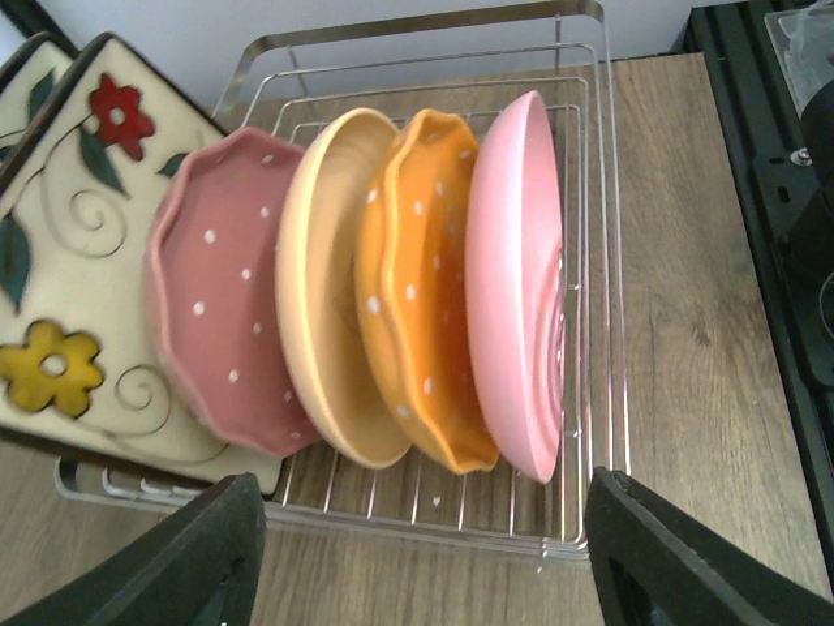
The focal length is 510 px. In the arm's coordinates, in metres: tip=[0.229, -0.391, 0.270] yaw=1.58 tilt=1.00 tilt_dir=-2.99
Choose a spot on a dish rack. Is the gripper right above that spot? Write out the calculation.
Dish rack: pixel (497, 511)
Going straight down, the gripper lands at: (517, 587)
Offset right in the picture ≈ -0.009 m
Offset up in the picture ≈ 0.044 m
Picture right, in the arm's axes = (cos(yaw), sin(yaw)) = (cos(1.58), sin(1.58)) = (-0.009, 1.000)
Picture up, in the arm's axes = (-sin(yaw), cos(yaw)) = (-1.000, -0.009)
Move = offset right · picture right + offset up · picture up = -0.009 · (-0.009, 1.000) + 0.044 · (-1.000, -0.009) = (-0.044, -0.009) m
Goal = tip + move = (0.229, -0.391) + (-0.044, -0.009) = (0.185, -0.400) m
Length of the move = √((-0.044)² + (-0.009)²) = 0.045 m
Lined up (within 0.02 m)? 0.045 ≥ 0.02, so no
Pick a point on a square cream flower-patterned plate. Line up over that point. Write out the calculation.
Square cream flower-patterned plate: pixel (85, 387)
Going straight down, the gripper lands at: (517, 587)
Offset right in the picture ≈ -0.195 m
Offset up in the picture ≈ 0.083 m
Picture right, in the arm's axes = (cos(yaw), sin(yaw)) = (cos(1.58), sin(1.58)) = (-0.009, 1.000)
Picture up, in the arm's axes = (-sin(yaw), cos(yaw)) = (-1.000, -0.009)
Move = offset right · picture right + offset up · picture up = -0.195 · (-0.009, 1.000) + 0.083 · (-1.000, -0.009) = (-0.081, -0.196) m
Goal = tip + move = (0.229, -0.391) + (-0.081, -0.196) = (0.148, -0.587) m
Length of the move = √((-0.081)² + (-0.196)²) = 0.212 m
Lined up before the move (within 0.02 m)? 0.212 ≥ 0.02, so no
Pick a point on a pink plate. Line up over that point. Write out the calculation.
Pink plate: pixel (514, 227)
Going straight down, the gripper lands at: (517, 587)
Offset right in the picture ≈ 0.023 m
Offset up in the picture ≈ 0.107 m
Picture right, in the arm's axes = (cos(yaw), sin(yaw)) = (cos(1.58), sin(1.58)) = (-0.009, 1.000)
Picture up, in the arm's axes = (-sin(yaw), cos(yaw)) = (-1.000, -0.009)
Move = offset right · picture right + offset up · picture up = 0.023 · (-0.009, 1.000) + 0.107 · (-1.000, -0.009) = (-0.107, 0.022) m
Goal = tip + move = (0.229, -0.391) + (-0.107, 0.022) = (0.122, -0.369) m
Length of the move = √((-0.107)² + 0.022²) = 0.109 m
Lined up before the move (within 0.02 m)? 0.109 ≥ 0.02, so no
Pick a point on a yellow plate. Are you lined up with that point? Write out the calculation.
Yellow plate: pixel (409, 251)
Going straight down, the gripper lands at: (517, 587)
Offset right in the picture ≈ -0.028 m
Offset up in the picture ≈ 0.138 m
Picture right, in the arm's axes = (cos(yaw), sin(yaw)) = (cos(1.58), sin(1.58)) = (-0.009, 1.000)
Picture up, in the arm's axes = (-sin(yaw), cos(yaw)) = (-1.000, -0.009)
Move = offset right · picture right + offset up · picture up = -0.028 · (-0.009, 1.000) + 0.138 · (-1.000, -0.009) = (-0.138, -0.029) m
Goal = tip + move = (0.229, -0.391) + (-0.138, -0.029) = (0.091, -0.420) m
Length of the move = √((-0.138)² + (-0.029)²) = 0.141 m
Lined up (within 0.02 m)? 0.141 ≥ 0.02, so no
